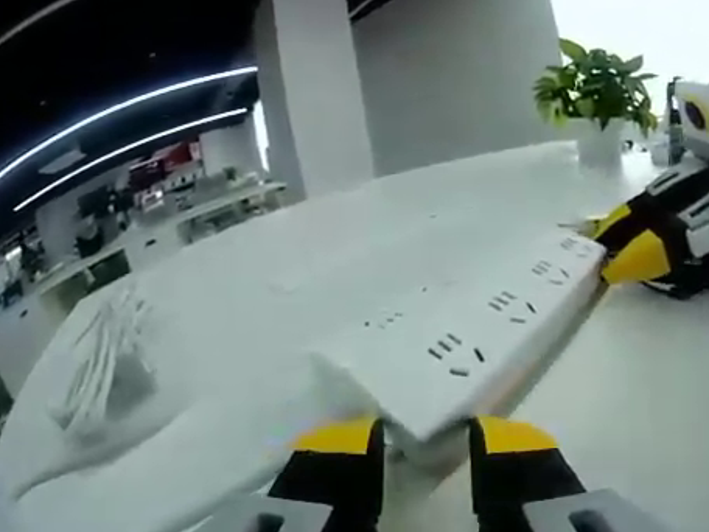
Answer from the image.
Q: Guess how far the point at [478, 473] is from the lens.
A: 7.1 cm
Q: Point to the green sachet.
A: Green sachet not found
Q: Depth check: which is nearer the camera, the point at [516, 87] or the potted plant?
A: The potted plant
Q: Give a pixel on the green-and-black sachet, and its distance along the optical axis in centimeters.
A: No green-and-black sachet visible
